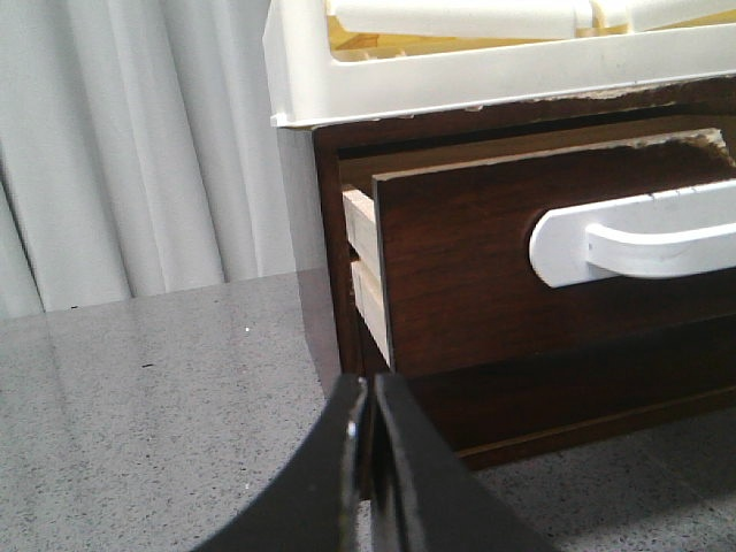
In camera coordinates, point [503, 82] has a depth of 29.5 centimeters.
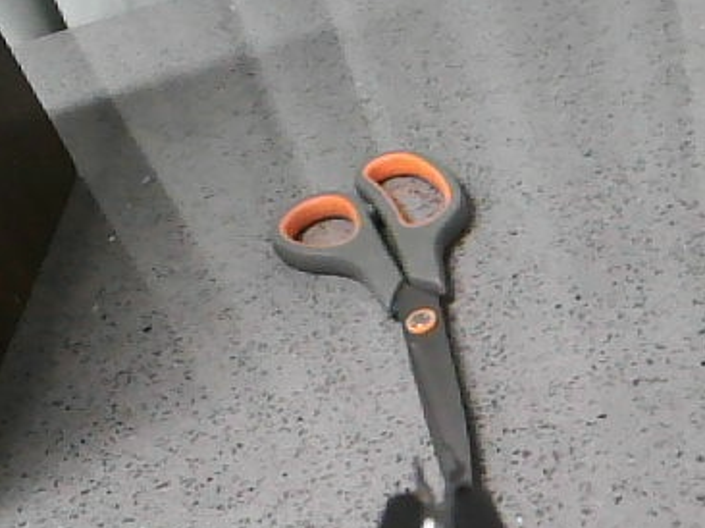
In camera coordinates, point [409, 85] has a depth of 48.8 centimeters.
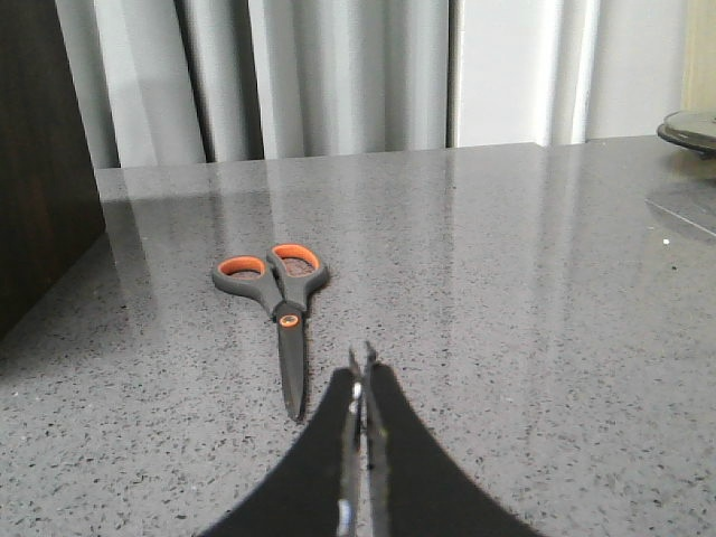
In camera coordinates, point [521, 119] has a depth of 75.4 centimeters.
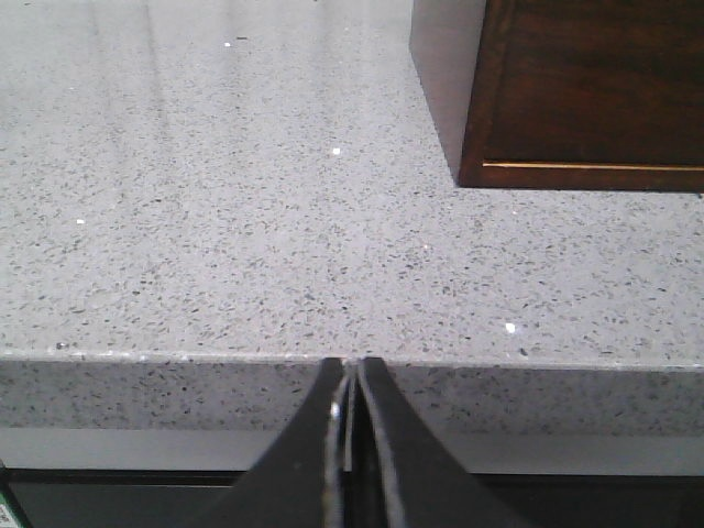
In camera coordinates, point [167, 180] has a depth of 28.8 centimeters.
